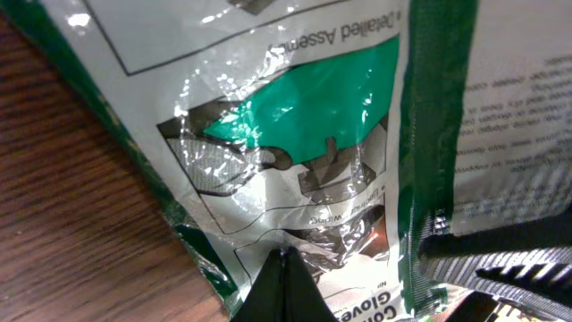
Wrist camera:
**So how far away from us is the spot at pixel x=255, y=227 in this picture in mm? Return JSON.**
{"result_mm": 78}

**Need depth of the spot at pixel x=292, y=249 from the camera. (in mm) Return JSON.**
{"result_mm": 90}

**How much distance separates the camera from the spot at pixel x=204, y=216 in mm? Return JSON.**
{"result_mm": 70}

